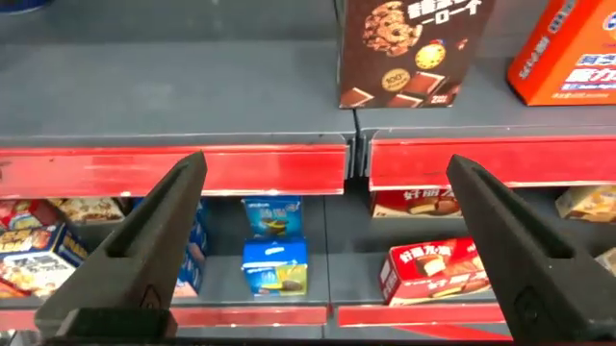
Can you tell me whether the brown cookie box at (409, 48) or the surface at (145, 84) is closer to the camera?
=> The brown cookie box at (409, 48).
